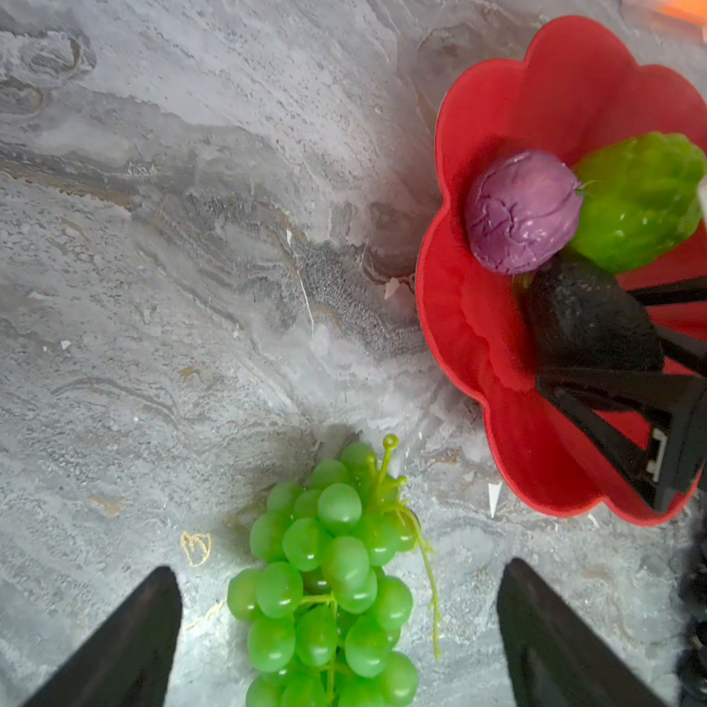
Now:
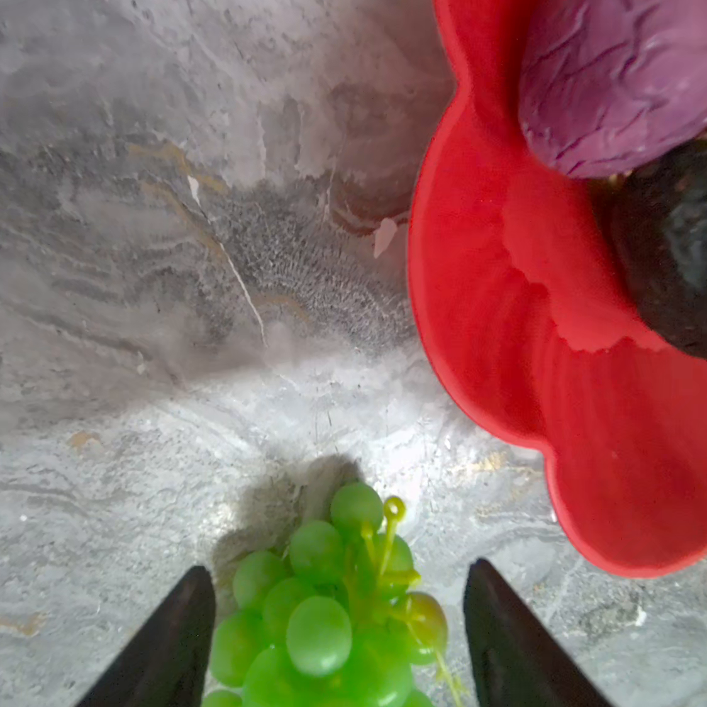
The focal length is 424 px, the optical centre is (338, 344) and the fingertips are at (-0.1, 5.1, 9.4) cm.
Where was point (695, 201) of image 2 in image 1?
[567, 286]
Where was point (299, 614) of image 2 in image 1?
[328, 491]
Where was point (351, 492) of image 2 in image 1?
[355, 447]
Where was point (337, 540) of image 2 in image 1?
[345, 473]
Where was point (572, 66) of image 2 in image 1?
[487, 230]
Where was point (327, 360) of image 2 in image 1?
[349, 356]
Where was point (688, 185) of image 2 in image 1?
[564, 277]
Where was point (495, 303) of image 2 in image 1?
[457, 335]
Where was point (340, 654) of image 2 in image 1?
[354, 516]
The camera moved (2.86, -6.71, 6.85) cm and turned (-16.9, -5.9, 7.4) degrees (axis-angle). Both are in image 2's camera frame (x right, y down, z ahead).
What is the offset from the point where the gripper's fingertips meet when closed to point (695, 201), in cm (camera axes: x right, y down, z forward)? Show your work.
Match in image 1: (567, 286)
Lens distortion: small
Without the rotation = (567, 286) rotated by (16.9, 5.9, -7.4) degrees = (636, 101)
Disparity in y = 101 - 201 = -100 px
Pixels from centre = 101 - 344 = -243 px
Depth = (focal length * move down - pixels from centre * move ahead) / disparity = (424 * (-6.71) - (-243) * 6.85) / (-100) = (-2845.04 - (-1664.55)) / (-100) = -1180.49 / (-100) = 11.8 cm
Right of the camera: about 10.0 cm
Down from the camera: about -3.8 cm
Offset = (right, down, depth) - fingertips = (10.0, -3.8, 11.8) - (-0.1, 5.1, 9.4) = (10.1, -8.9, 2.4) cm
Would closing now pinch that exact spot? no
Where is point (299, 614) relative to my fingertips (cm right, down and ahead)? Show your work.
Match in image 1: (328, 491)
Lens distortion: small
Without the rotation = (328, 491) rotated by (16.9, 5.9, -7.4) degrees = (382, 358)
Disparity in y = 358 - 614 = -256 px
Pixels from centre = 358 - 344 = 14 px
Depth = (focal length * move down - pixels from centre * move ahead) / disparity = (424 * (-6.71) - 14 * 6.85) / (-256) = (-2845.04 - 95.9) / (-256) = -2940.94 / (-256) = 11.5 cm
Right of the camera: about -1.0 cm
Down from the camera: about 6.9 cm
Offset = (right, down, depth) - fingertips = (-1.0, 6.9, 11.5) - (-0.1, 5.1, 9.4) = (-0.9, 1.8, 2.1) cm
Would closing now pinch that exact spot? no
